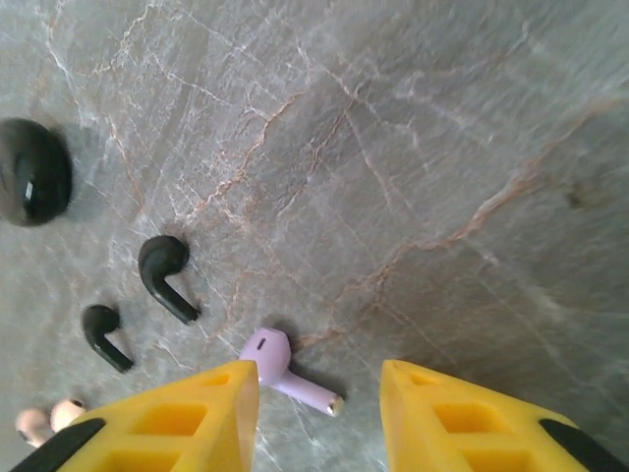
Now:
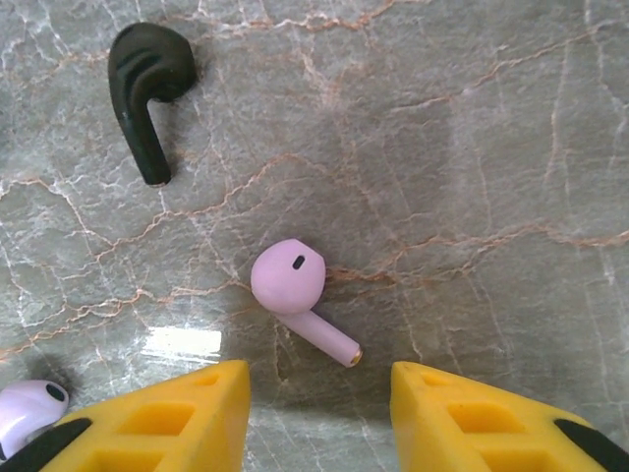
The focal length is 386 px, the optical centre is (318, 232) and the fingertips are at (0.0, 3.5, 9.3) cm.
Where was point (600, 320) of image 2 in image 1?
[511, 301]
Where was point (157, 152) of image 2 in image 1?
[183, 303]
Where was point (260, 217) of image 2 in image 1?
[248, 319]
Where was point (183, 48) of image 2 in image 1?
[169, 241]
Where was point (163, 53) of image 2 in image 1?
[161, 249]
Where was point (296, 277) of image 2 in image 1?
[262, 355]
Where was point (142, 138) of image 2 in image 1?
[170, 299]
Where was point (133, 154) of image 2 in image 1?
[170, 310]
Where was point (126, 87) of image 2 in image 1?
[149, 276]
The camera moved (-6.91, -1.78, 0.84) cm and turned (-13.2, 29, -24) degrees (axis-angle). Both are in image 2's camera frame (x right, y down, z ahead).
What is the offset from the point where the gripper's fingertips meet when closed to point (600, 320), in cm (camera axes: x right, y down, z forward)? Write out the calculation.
Same point in image 1: (511, 301)
Lens distortion: small
Corrected for the turn = (511, 301) rotated by (13.2, -29, 24) degrees = (283, 235)
Shift in x = 283 - 600 = -317 px
Pixels from centre = 283 - 318 = -35 px
Depth = (focal length * move right - pixels from centre * move ahead) / shift = (386 * (-6.91) - (-35) * 0.84) / (-317) = (-2667.26 - (-29.4)) / (-317) = -2637.86 / (-317) = 8.3 cm
Right of the camera = (x - centre x) * depth / focal length = (600 - 318) * 8.3 / 386 = 6.1 cm
Down from the camera = (y - centre y) * depth / focal length = (320 - 232) * 8.3 / 386 = 1.9 cm
Offset = (right, down, depth) - fingertips = (6.1, 1.9, 8.3) - (0.0, 3.5, 9.3) = (6.1, -1.6, -1.0) cm
Is that point where the fingertips would close? no
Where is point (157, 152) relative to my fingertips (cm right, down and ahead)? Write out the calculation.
Same point in image 1: (183, 303)
Lens distortion: small
Corrected for the turn = (183, 303) rotated by (13.2, -29, 24) degrees = (-116, 84)
Shift in x = -116 - 157 = -273 px
Pixels from centre = -116 - 318 = -434 px
Depth = (focal length * move right - pixels from centre * move ahead) / shift = (386 * (-6.91) - (-434) * 0.84) / (-273) = (-2667.26 - (-364.56)) / (-273) = -2302.7 / (-273) = 8.4 cm
Right of the camera = (x - centre x) * depth / focal length = (157 - 318) * 8.4 / 386 = -3.5 cm
Down from the camera = (y - centre y) * depth / focal length = (152 - 232) * 8.4 / 386 = -1.7 cm
Offset = (right, down, depth) - fingertips = (-3.5, -1.7, 8.4) - (0.0, 3.5, 9.3) = (-3.5, -5.2, -0.9) cm
Is that point where the fingertips would close? no
